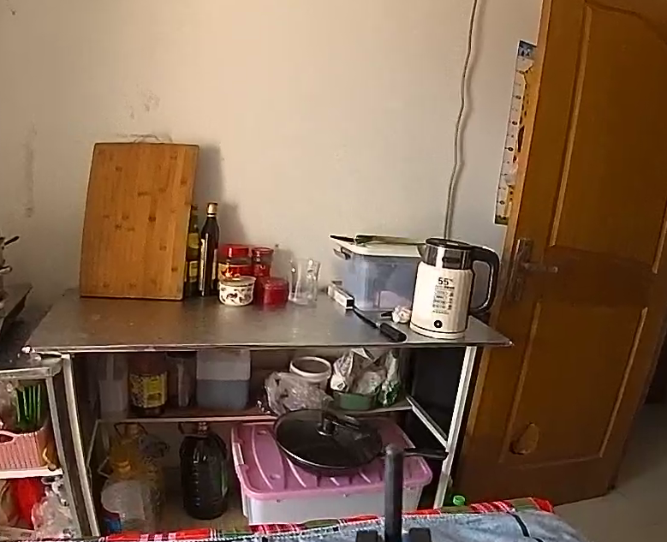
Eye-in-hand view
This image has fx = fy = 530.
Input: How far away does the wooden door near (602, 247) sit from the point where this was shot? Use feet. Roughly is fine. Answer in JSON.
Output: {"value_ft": 5}
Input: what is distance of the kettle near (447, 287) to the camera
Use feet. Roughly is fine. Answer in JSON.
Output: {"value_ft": 4}
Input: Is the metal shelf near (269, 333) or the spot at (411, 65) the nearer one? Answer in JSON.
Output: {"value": "metal shelf near (269, 333)"}
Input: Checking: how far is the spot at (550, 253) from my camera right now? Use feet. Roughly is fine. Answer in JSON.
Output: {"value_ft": 5}
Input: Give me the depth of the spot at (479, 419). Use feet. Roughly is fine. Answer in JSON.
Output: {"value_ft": 5}
